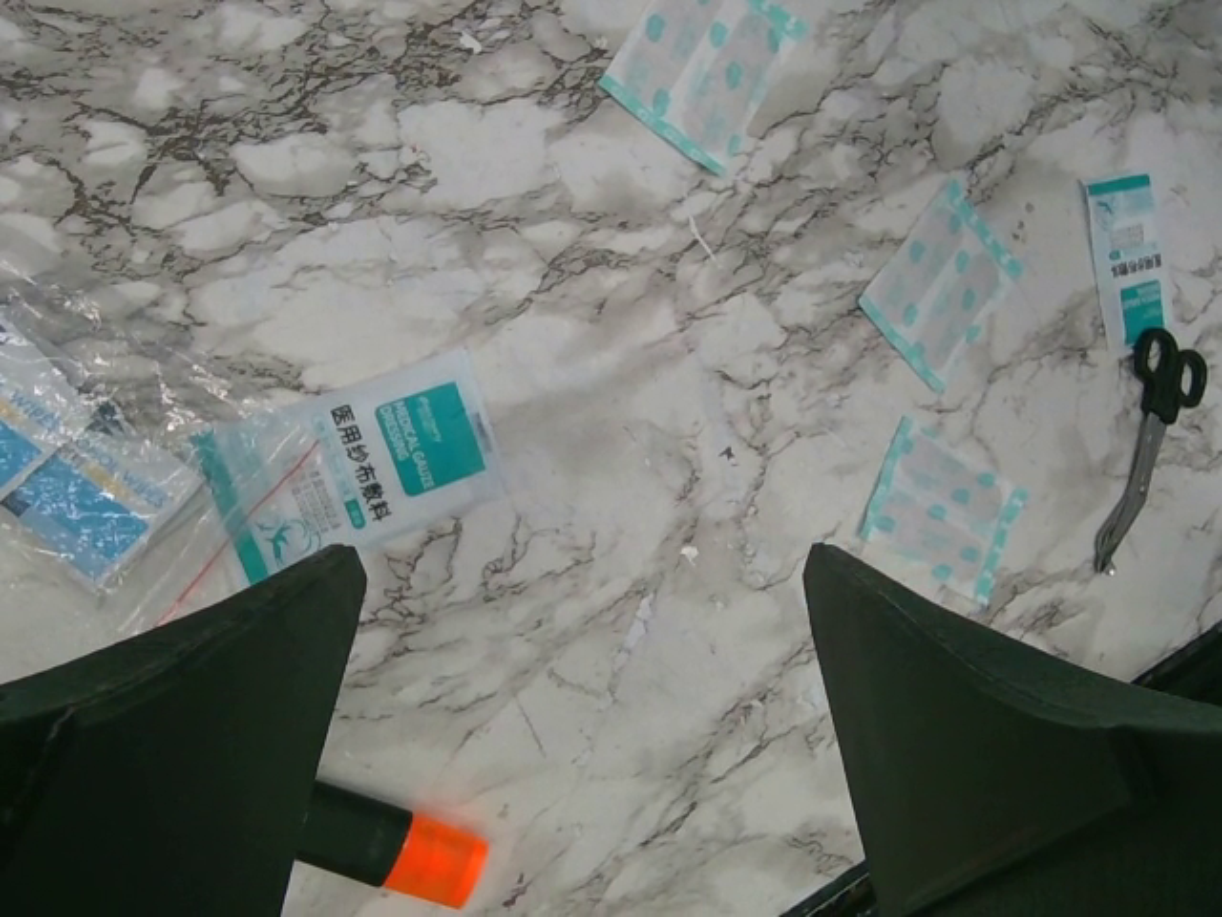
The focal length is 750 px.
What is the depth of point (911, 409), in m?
0.368
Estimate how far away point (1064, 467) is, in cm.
40.6
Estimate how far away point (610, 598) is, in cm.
31.2
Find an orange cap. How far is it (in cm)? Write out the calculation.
Position in the image: (440, 864)
Opposite edges: (400, 850), (476, 878)
Apparent span = √((476 - 400)² + (878 - 850)²) = 81 px
Actual span ≈ 3.1 cm
Distance from the camera = focal length × actual span / apparent span = 750 × 3.1 / 81 = 28.7 cm
